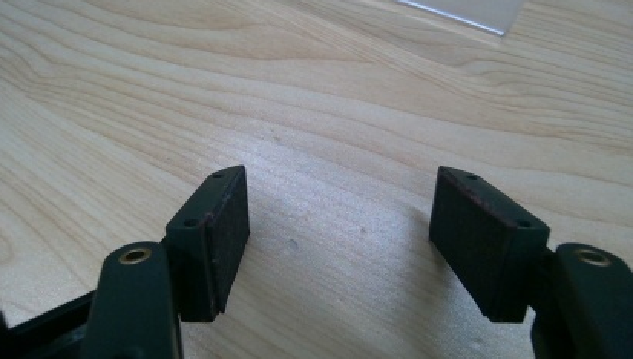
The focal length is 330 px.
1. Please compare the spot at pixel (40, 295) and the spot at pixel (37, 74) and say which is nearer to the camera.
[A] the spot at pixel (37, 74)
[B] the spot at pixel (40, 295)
[B] the spot at pixel (40, 295)
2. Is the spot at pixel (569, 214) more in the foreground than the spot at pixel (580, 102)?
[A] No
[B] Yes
[B] Yes
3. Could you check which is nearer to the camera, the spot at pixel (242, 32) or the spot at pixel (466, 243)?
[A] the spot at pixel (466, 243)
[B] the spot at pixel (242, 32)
[A] the spot at pixel (466, 243)
